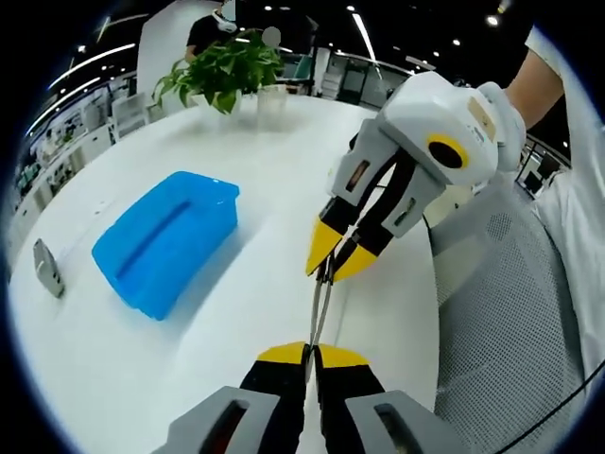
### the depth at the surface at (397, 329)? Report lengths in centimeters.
Roughly 17.9 centimeters.

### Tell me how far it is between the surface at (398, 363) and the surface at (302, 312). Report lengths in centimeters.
10.7 centimeters

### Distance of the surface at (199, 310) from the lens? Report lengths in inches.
Around 6.3 inches.

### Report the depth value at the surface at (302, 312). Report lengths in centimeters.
Around 17.9 centimeters.

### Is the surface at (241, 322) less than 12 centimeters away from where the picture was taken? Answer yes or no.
No

